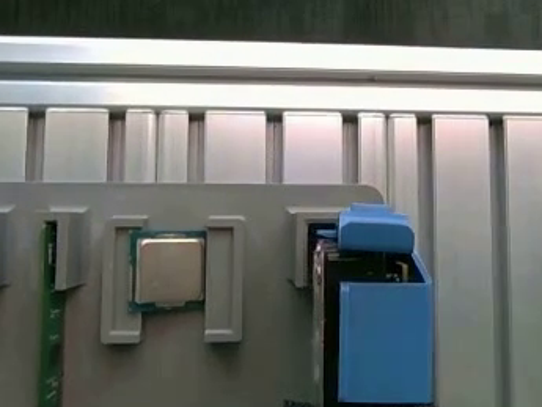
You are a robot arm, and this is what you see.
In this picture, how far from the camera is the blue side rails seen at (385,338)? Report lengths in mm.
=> Approximately 130 millimetres.
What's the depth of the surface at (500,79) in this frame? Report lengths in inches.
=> Roughly 12.8 inches.
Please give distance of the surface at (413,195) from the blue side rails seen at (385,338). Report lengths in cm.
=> Roughly 20.0 centimetres in a straight line.
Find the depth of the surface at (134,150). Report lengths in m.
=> The depth is 0.317 metres.
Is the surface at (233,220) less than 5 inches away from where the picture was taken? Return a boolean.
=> False
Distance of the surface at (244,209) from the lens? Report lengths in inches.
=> About 12.2 inches from the camera.
